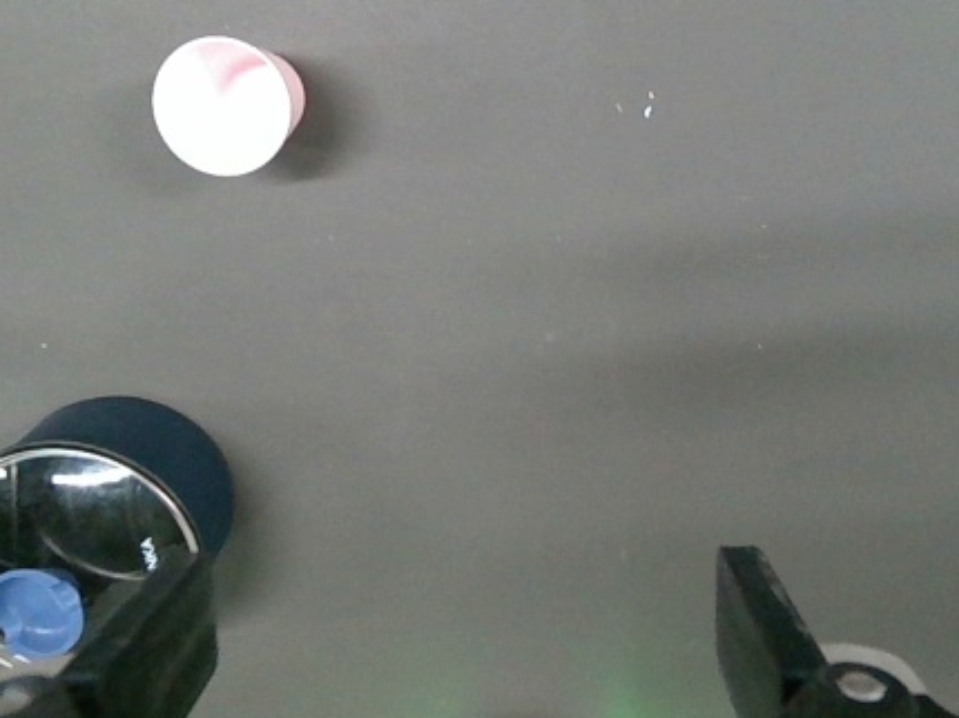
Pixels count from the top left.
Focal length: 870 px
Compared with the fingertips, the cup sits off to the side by 0.16 meters to the left.
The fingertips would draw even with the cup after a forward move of 0.35 meters.
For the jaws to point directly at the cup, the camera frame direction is up.
